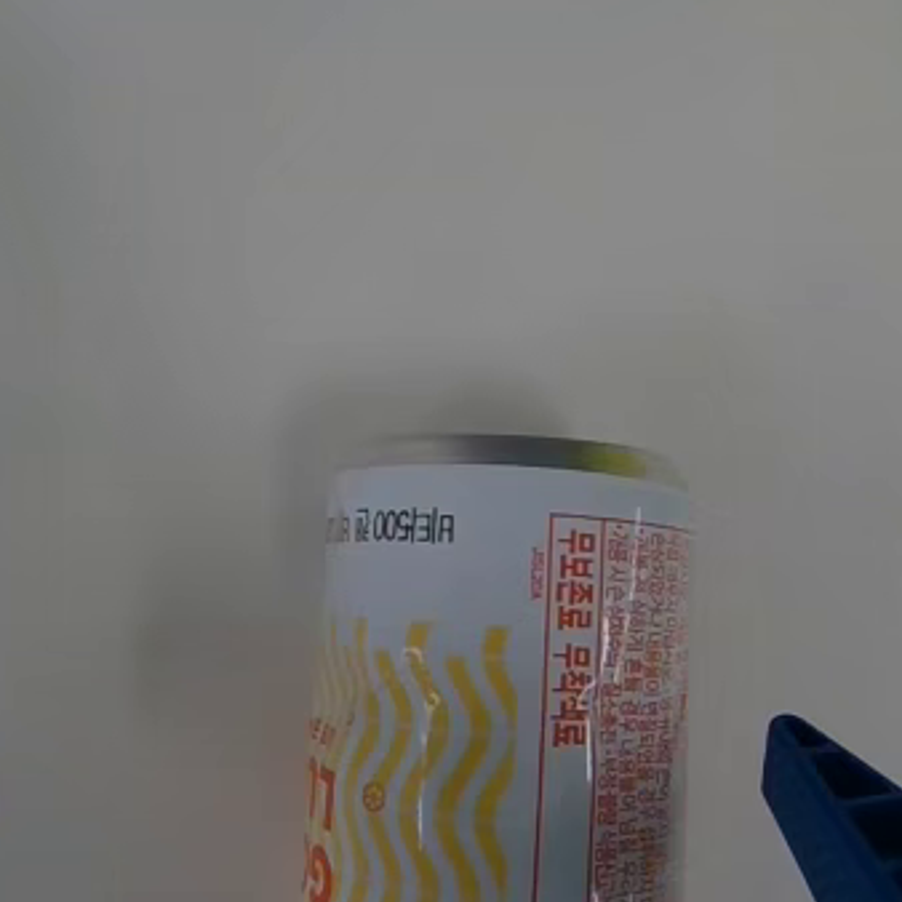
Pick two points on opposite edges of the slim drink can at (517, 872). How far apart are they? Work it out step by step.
Actual size ≈ 4.8 cm
Opposite edges: (305, 867), (679, 877)
Apparent size = √((679 − 305)² + (877 − 867)²) = 374 px
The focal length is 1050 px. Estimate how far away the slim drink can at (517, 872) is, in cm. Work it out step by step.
Depth = focal length × actual size ÷ apparent size = 1050 × 4.8 ÷ 374 = 13.5 cm
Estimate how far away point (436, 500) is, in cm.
13.0
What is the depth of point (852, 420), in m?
0.192
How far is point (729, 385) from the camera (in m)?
0.189
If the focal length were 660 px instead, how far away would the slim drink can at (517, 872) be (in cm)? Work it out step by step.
Depth = focal length × actual size ÷ apparent size = 660 × 4.8 ÷ 374 = 8.5 cm
